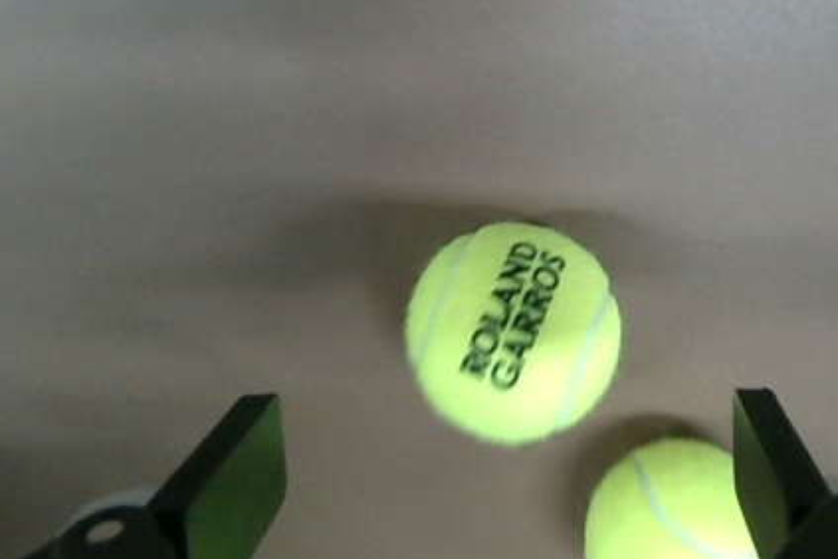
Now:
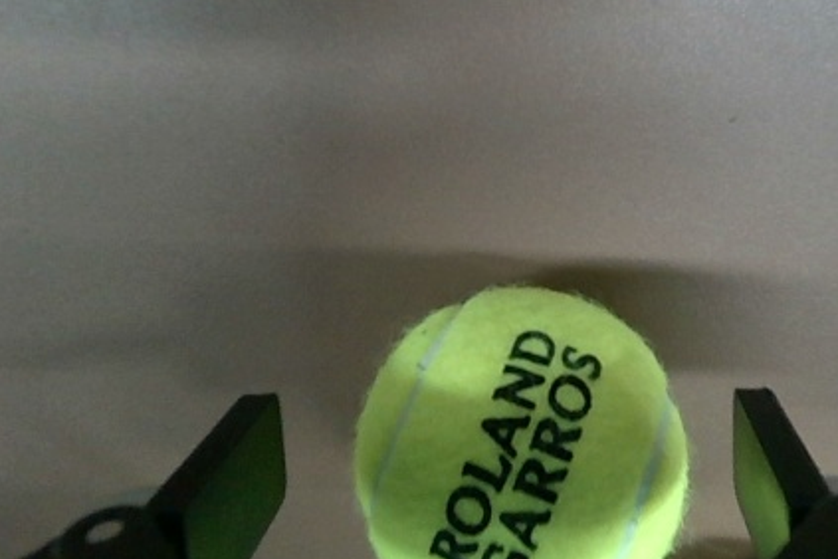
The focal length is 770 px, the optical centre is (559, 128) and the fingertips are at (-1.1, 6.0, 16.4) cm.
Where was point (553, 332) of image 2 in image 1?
[535, 243]
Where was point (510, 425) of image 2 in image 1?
[509, 292]
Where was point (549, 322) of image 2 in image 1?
[533, 238]
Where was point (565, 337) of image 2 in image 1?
[543, 246]
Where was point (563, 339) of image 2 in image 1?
[542, 247]
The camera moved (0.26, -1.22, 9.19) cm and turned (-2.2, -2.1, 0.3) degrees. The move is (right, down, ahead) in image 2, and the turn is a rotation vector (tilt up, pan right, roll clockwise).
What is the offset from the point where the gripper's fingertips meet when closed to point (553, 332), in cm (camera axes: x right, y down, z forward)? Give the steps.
In image 1: (535, 243)
Lens distortion: small
Without the rotation = (535, 243) rotated by (2.2, 2.1, -0.3) degrees = (564, 213)
Parallax in y = 213 - 332 = -119 px
Pixels from centre = 213 - 128 = 85 px
Depth = (focal length * move down - pixels from centre * move ahead) / parallax = (770 * (-1.22) - 85 * 9.19) / (-119) = (-939.4 - 781.15) / (-119) = -1720.55 / (-119) = 14.5 cm
Right of the camera = (x - centre x) * depth / focal length = (553 - 559) * 14.5 / 770 = -0.1 cm
Down from the camera = (y - centre y) * depth / focal length = (332 - 128) * 14.5 / 770 = 3.8 cm
Offset = (right, down, depth) - fingertips = (-0.1, 3.8, 14.5) - (-1.1, 6.0, 16.4) = (1.0, -2.2, -1.9) cm
Between the fingers? no
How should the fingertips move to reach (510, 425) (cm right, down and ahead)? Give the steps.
In image 1: (509, 292)
Lens distortion: small
Without the rotation = (509, 292) rotated by (2.2, 2.1, -0.3) degrees = (538, 261)
Parallax in y = 261 - 425 = -164 px
Pixels from centre = 261 - 128 = 133 px
Depth = (focal length * move down - pixels from centre * move ahead) / parallax = (770 * (-1.22) - 133 * 9.19) / (-164) = (-939.4 - 1222.27) / (-164) = -2161.67 / (-164) = 13.2 cm
Right of the camera = (x - centre x) * depth / focal length = (510 - 559) * 13.2 / 770 = -0.8 cm
Down from the camera = (y - centre y) * depth / focal length = (425 - 128) * 13.2 / 770 = 5.1 cm
Offset = (right, down, depth) - fingertips = (-0.8, 5.1, 13.2) - (-1.1, 6.0, 16.4) = (0.3, -0.9, -3.2) cm
Between the fingers? maybe
